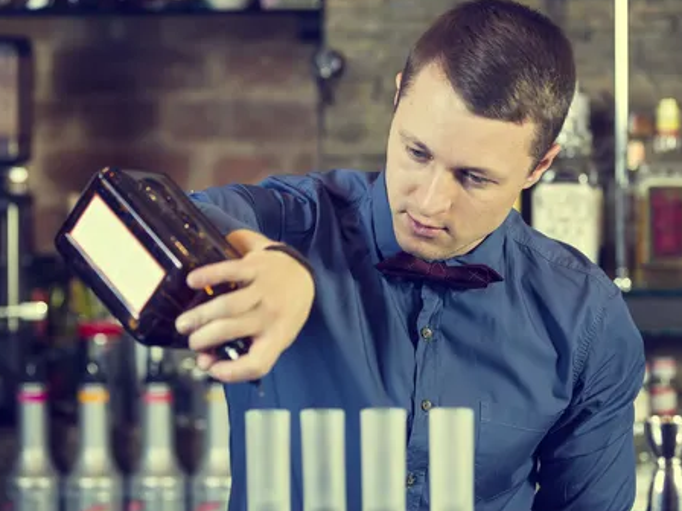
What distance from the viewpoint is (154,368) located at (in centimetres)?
279

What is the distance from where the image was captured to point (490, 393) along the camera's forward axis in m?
1.76

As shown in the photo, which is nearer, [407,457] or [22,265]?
[407,457]

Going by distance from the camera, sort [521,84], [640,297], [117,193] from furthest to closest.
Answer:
1. [640,297]
2. [521,84]
3. [117,193]

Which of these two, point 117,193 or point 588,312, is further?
point 588,312

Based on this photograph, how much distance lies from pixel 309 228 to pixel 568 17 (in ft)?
3.91

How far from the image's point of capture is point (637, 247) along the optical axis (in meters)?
2.79

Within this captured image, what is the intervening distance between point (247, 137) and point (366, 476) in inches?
69.1

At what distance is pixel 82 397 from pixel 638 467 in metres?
0.99

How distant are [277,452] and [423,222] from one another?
0.33 meters

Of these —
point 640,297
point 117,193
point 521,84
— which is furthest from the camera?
point 640,297

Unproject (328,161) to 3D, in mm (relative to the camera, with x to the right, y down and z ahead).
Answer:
(-23, -168, 2798)

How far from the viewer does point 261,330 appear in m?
1.29

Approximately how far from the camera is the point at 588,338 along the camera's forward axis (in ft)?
5.90

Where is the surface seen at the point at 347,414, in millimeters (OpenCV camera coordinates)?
(8, 180, 1765)

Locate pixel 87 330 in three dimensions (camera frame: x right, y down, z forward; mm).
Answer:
(-461, 137, 2846)

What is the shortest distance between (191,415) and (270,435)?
1.49 meters

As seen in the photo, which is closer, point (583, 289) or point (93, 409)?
point (583, 289)

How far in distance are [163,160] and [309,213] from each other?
1.30 meters

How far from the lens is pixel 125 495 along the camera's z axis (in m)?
2.80

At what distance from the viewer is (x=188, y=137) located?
3083 millimetres

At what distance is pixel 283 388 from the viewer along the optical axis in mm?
1778

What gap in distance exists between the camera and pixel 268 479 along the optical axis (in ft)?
4.53
